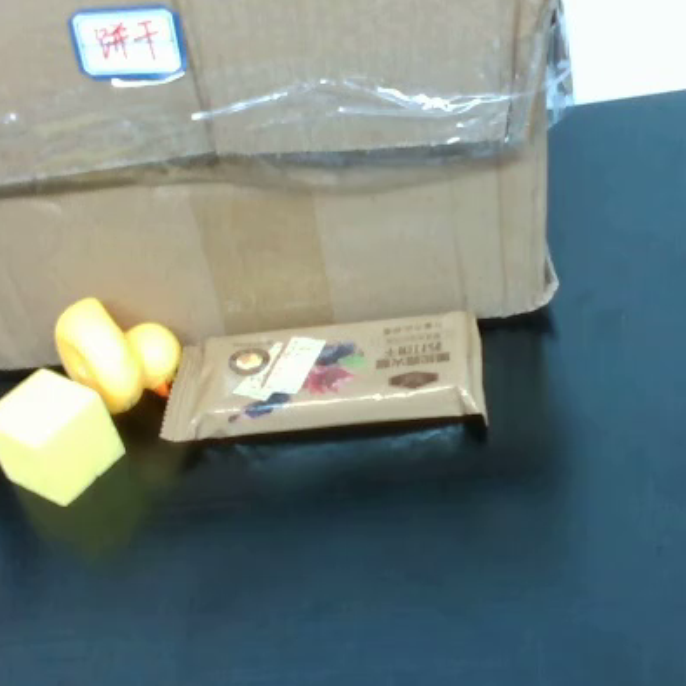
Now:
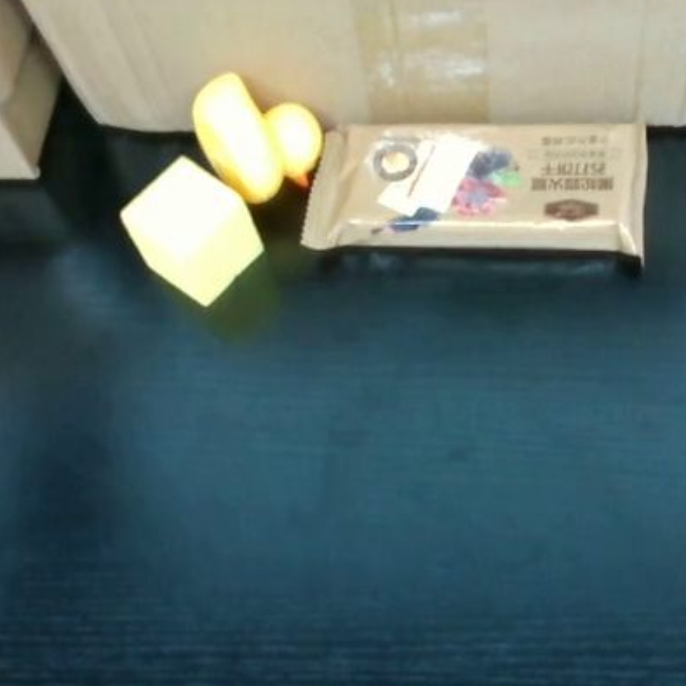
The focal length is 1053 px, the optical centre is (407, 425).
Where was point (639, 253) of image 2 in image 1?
[482, 412]
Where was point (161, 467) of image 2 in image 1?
[11, 659]
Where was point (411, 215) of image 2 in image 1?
[265, 399]
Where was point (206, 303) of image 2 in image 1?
[65, 503]
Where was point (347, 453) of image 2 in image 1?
[209, 621]
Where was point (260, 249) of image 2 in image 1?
[121, 451]
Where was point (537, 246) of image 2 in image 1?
[387, 417]
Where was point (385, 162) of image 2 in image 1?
[240, 362]
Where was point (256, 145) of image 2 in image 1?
[114, 350]
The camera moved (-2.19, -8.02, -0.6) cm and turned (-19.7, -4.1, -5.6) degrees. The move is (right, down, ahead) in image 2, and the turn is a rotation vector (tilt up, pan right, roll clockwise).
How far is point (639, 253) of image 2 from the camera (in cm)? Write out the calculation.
Match in image 1: (482, 412)
Lens distortion: small
With the camera's turn undone = (482, 412) rotated by (19.7, 4.1, 5.6) degrees = (586, 44)
Disparity in y = 44 - 253 = -209 px
Pixels from centre = 44 - 425 = -381 px
Depth = (focal length * move down - pixels from centre * move ahead) / disparity = (1053 * (-8.02) - (-381) * (-0.6)) / (-209) = (-8445.06 - 228.6) / (-209) = -8673.66 / (-209) = 41.5 cm
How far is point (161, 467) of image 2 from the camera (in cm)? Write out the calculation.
Match in image 1: (11, 659)
Lens distortion: small
With the camera's turn undone = (11, 659) rotated by (19.7, 4.1, 5.6) degrees = (96, 257)
Disparity in y = 257 - 467 = -210 px
Pixels from centre = 257 - 425 = -168 px
Depth = (focal length * move down - pixels from centre * move ahead) / disparity = (1053 * (-8.02) - (-168) * (-0.6)) / (-210) = (-8445.06 - 100.8) / (-210) = -8545.86 / (-210) = 40.7 cm
